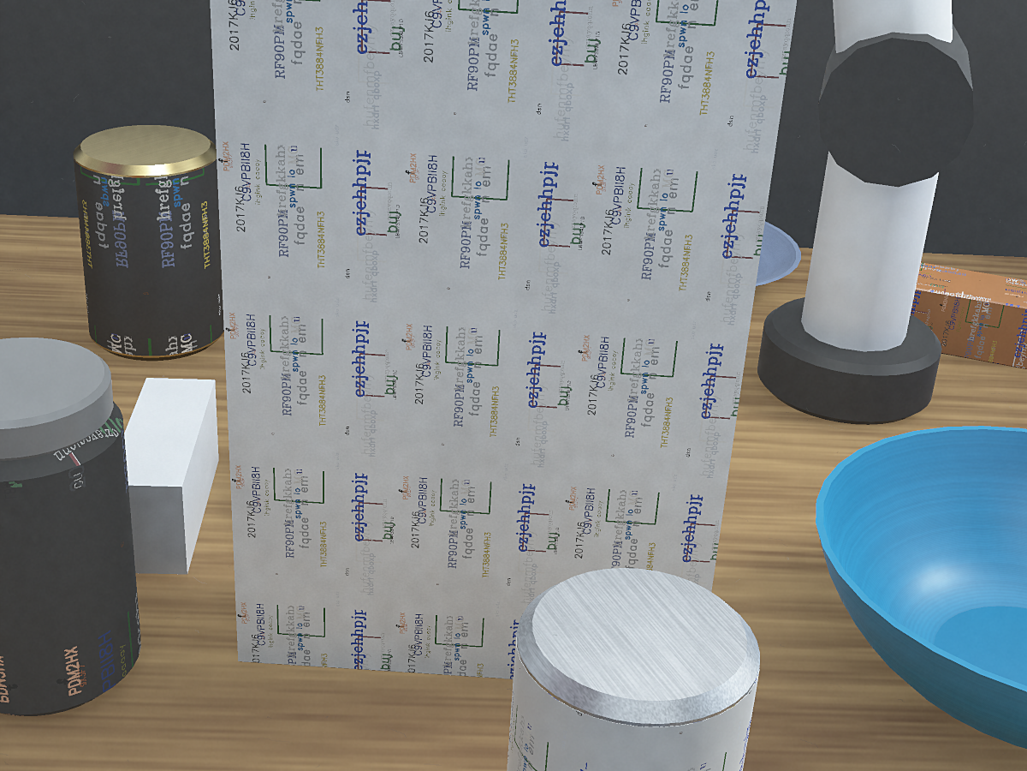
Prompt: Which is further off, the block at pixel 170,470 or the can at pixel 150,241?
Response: can

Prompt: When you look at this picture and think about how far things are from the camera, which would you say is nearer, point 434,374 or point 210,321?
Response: point 434,374

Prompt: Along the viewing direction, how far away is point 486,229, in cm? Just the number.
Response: 47.1

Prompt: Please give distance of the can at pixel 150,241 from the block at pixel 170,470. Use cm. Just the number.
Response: 18.6

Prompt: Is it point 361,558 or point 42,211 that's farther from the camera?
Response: point 42,211

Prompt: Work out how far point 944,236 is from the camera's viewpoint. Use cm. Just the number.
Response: 108.6

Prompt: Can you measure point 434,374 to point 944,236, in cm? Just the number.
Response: 69.5

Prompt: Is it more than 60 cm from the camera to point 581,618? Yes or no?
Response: No

